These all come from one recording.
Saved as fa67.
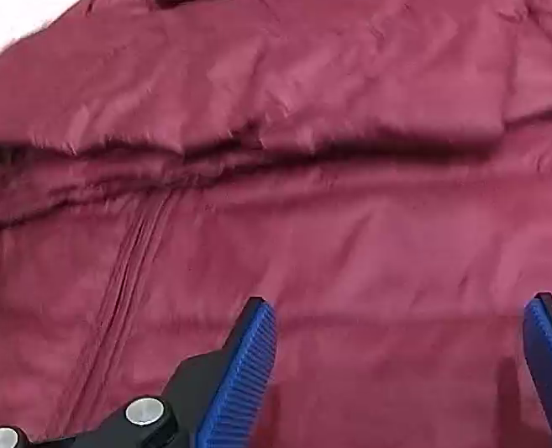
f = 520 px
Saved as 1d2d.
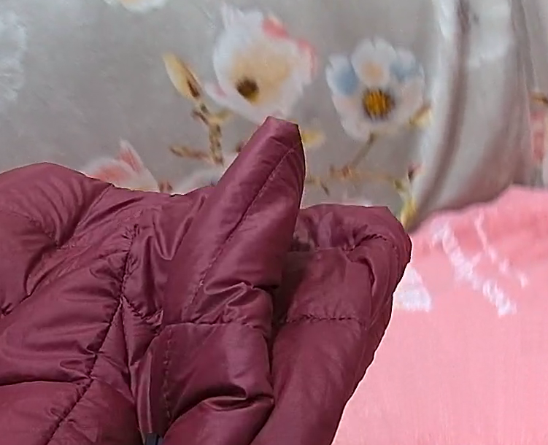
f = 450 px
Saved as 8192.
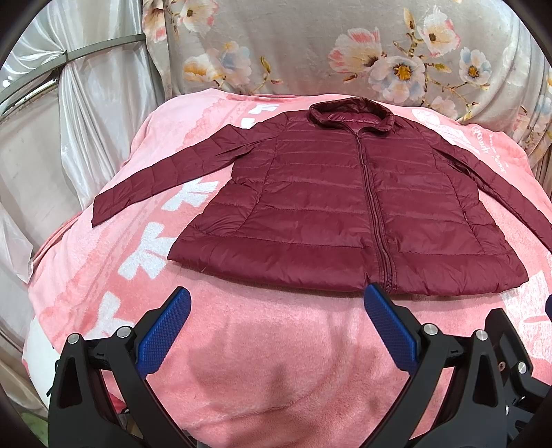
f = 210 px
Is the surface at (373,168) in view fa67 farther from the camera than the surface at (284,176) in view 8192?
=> no
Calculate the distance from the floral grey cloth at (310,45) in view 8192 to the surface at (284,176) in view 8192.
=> approx. 50.3 cm
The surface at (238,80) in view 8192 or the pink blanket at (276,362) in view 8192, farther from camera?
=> the surface at (238,80) in view 8192
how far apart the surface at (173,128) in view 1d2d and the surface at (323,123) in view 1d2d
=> approx. 22.9 cm
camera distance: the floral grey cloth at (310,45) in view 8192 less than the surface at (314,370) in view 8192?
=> no
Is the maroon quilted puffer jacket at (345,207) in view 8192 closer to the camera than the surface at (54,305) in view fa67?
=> no
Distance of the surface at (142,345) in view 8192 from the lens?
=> approx. 5.7 cm
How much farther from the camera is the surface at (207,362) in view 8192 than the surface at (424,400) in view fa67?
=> 4.0 cm
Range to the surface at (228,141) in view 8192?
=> approx. 46.9 cm
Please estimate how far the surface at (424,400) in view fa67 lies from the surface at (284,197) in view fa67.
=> approx. 10.0 cm
